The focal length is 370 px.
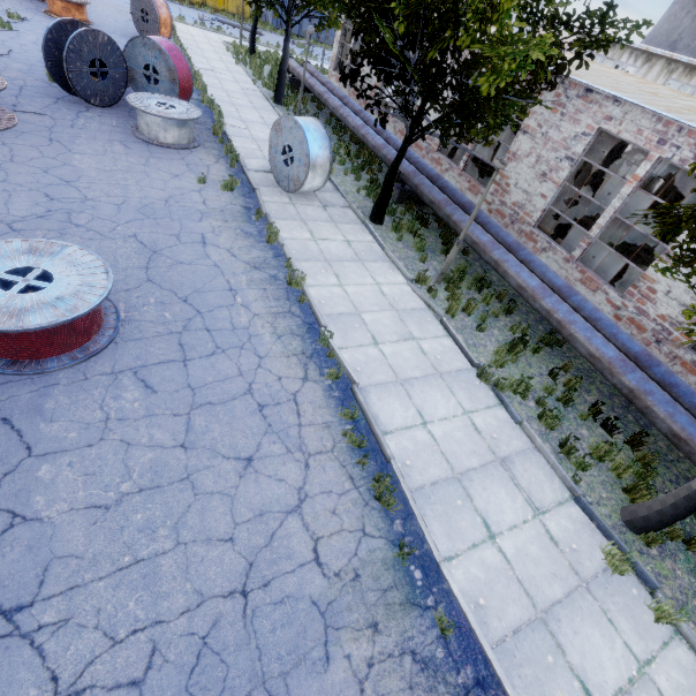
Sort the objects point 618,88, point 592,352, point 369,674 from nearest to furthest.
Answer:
point 369,674 → point 592,352 → point 618,88

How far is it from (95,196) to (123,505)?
7.60 metres

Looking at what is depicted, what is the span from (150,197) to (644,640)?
12624 mm

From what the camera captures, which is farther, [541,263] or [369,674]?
[541,263]

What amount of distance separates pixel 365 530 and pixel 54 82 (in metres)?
17.2

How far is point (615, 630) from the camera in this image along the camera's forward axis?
495 cm

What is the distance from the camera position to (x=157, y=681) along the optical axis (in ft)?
11.6

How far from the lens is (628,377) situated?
7.32 m

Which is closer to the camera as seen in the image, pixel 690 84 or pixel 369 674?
pixel 369 674

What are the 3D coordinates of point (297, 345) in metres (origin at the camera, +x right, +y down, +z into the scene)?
(-0.96, -0.06, 7.10)

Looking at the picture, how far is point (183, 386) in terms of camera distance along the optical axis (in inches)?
228

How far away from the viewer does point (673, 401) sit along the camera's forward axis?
22.6 feet

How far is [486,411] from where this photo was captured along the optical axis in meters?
7.21

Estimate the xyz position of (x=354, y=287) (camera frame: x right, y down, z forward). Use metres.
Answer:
(0.16, -1.48, 8.98)

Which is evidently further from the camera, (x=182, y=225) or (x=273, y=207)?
(x=273, y=207)

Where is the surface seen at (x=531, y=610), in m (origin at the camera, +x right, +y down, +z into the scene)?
(2.43, 3.46, 4.85)

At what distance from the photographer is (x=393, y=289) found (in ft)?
30.8

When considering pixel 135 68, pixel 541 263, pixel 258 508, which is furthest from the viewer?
pixel 135 68

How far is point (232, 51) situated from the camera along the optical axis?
2299 cm

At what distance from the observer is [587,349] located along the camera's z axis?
7939 mm

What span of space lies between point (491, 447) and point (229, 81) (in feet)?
71.1

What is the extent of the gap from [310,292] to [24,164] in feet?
24.5

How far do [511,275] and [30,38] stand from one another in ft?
68.8
